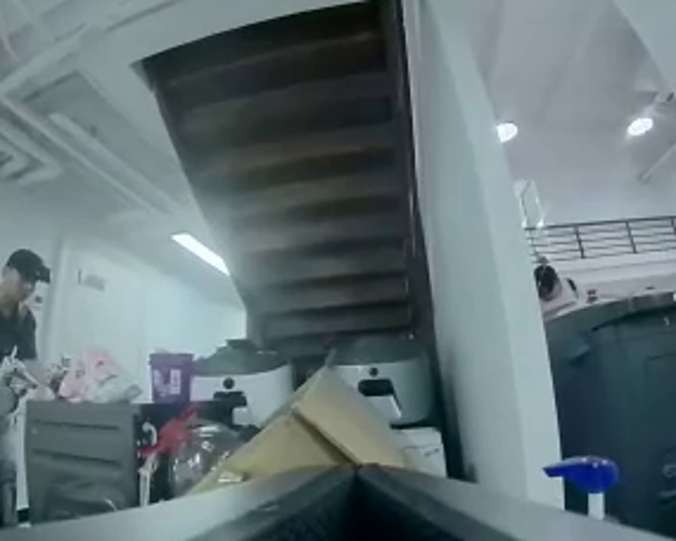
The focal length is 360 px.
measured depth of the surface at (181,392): 3.9 ft.
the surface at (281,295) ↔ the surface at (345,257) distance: 2.0 ft.
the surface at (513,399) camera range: 2.6 ft.
